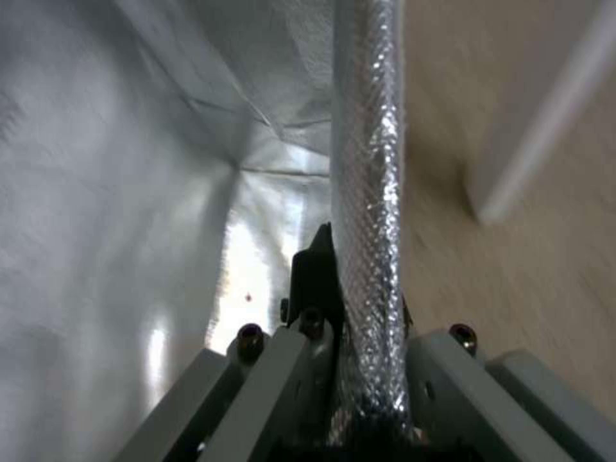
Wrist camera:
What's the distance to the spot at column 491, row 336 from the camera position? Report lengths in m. Around 0.307 m.
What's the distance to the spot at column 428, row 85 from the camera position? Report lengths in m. Around 0.430 m.
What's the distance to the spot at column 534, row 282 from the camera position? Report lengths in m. Around 0.320 m.
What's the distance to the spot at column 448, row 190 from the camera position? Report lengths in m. Around 0.367 m.
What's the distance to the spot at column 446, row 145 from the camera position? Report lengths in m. Around 0.389 m.
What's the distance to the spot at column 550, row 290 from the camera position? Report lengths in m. Around 0.315 m.
